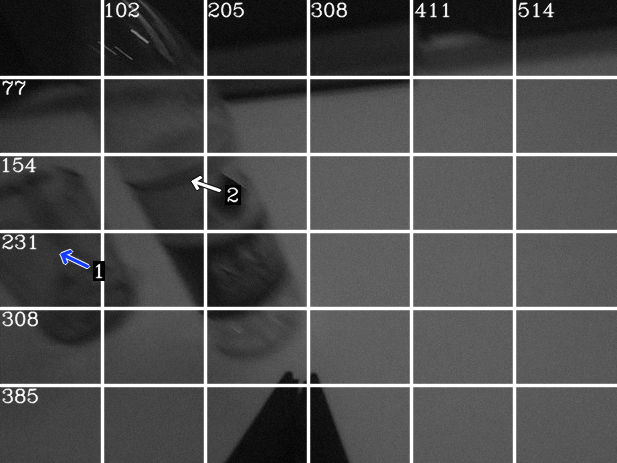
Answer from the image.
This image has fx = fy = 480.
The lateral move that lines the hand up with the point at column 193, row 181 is 7.1cm left.
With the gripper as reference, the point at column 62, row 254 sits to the left.
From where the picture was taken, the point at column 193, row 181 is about 24.2cm away.
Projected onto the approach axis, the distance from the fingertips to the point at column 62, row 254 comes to 20.0cm.
